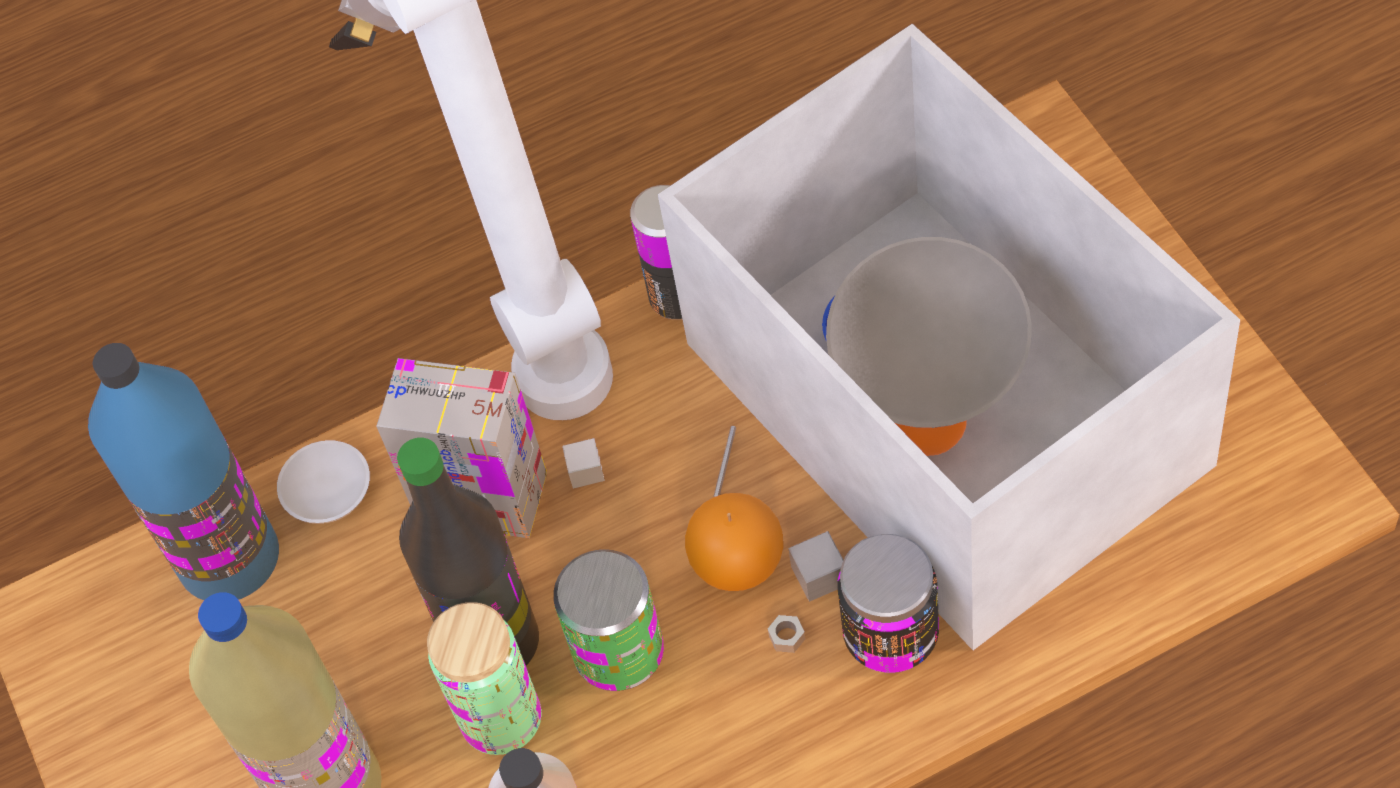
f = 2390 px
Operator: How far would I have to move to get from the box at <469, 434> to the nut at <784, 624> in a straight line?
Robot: 30 centimeters
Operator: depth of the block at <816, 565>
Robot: 191 centimeters
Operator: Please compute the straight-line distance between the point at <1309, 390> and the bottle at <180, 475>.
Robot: 152 centimeters
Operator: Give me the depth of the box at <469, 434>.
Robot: 186 centimeters
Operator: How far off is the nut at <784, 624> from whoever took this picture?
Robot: 192 centimeters
